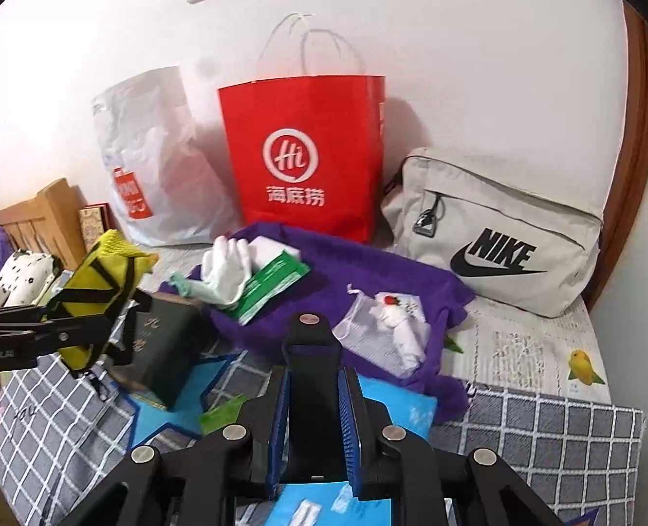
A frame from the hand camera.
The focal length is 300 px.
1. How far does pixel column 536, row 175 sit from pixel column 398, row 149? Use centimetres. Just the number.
26.2
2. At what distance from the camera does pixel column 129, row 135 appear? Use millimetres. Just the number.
371
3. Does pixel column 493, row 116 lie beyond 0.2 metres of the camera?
yep
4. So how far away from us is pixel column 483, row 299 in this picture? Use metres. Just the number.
0.392
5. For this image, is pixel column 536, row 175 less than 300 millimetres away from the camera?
nope
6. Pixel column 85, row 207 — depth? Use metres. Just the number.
0.754
